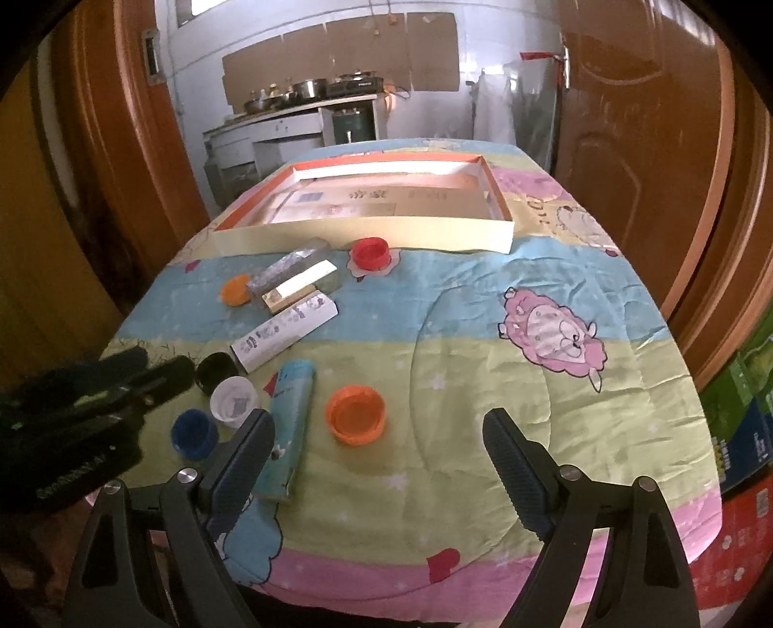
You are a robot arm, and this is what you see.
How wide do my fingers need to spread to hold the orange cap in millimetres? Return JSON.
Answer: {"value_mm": 31}
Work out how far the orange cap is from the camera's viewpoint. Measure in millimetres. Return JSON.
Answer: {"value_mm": 148}
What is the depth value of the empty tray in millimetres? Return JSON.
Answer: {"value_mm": 238}
